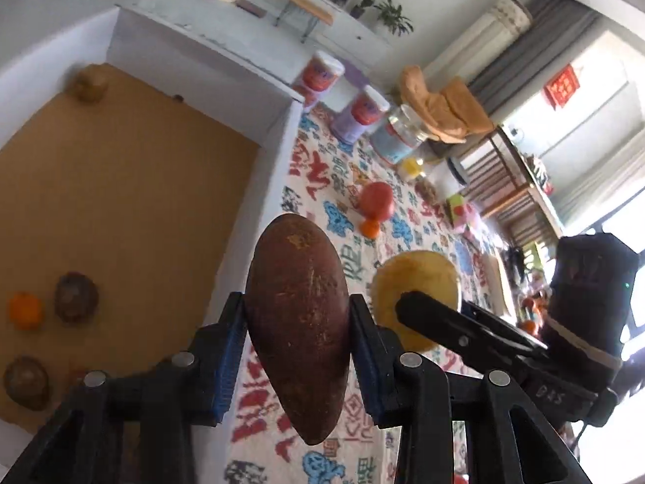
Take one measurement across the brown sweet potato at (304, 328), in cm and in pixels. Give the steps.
Physical size ≈ 3.6 cm
Opposite edges: (249, 331), (348, 327)
Size in the image = √((348 − 249)² + (331 − 327)²) = 99 px
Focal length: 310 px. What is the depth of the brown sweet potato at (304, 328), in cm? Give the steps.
Distance = focal length × physical size ÷ size in the image = 310 × 3.6 ÷ 99 = 11.3 cm
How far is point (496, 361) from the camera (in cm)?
12.5
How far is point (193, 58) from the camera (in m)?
0.352
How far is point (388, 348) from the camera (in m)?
0.088
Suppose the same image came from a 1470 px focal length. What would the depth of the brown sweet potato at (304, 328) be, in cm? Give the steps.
Distance = focal length × physical size ÷ size in the image = 1470 × 3.6 ÷ 99 = 53.5 cm
